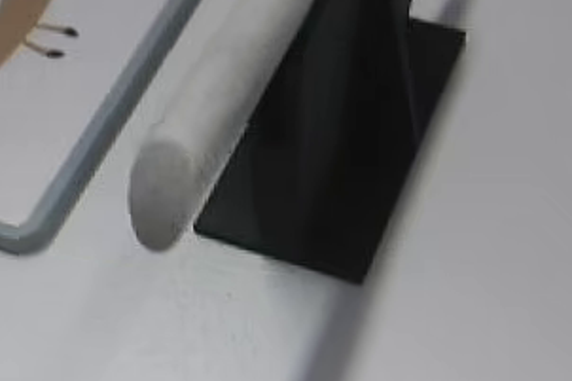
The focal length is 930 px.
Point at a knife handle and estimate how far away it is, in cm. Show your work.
Pixel: (226, 91)
Edges: (197, 58), (262, 93)
Size in the image = √((262 - 197)² + (93 - 58)²) = 74 px
Physical size ≈ 2.1 cm
Depth = focal length · physical size / size in the image = 930 · 2.1 / 74 = 26.4 cm
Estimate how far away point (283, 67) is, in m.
0.299
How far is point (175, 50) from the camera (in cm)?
45.3
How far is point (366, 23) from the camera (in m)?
0.354
